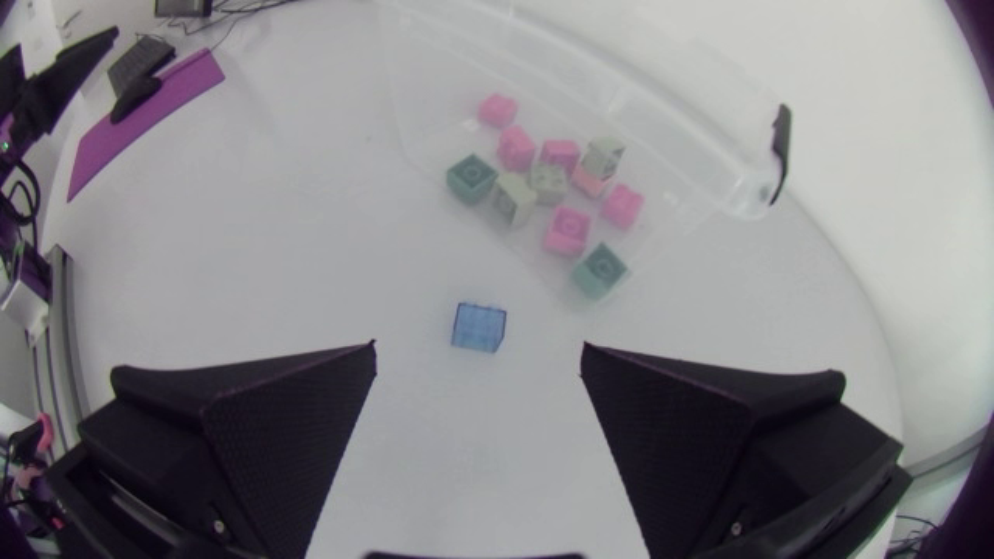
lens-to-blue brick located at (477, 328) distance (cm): 21.6
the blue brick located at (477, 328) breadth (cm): 3.1
